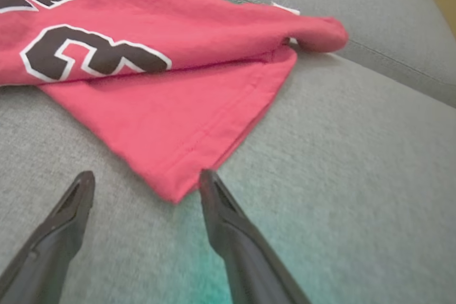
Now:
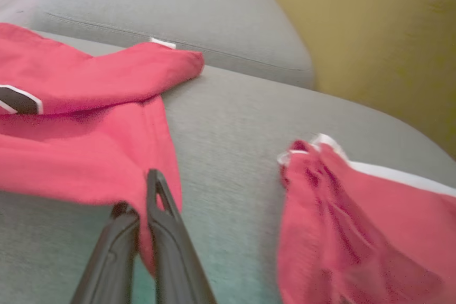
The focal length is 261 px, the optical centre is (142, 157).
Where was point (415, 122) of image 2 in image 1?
out of view
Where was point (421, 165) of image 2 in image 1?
out of view
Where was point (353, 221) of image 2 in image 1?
out of view
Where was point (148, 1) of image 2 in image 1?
out of view
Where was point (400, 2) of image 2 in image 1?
out of view
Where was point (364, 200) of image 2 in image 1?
out of view
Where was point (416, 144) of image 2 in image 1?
out of view
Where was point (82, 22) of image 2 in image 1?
out of view
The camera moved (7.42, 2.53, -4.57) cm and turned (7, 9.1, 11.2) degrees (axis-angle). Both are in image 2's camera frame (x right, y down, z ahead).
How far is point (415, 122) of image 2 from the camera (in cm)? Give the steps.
In image 1: out of view, so can't triangulate
Depth by eye ≈ 41.9 cm
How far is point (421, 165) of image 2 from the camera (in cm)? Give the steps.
In image 1: out of view, so can't triangulate
Depth by eye ≈ 25.5 cm
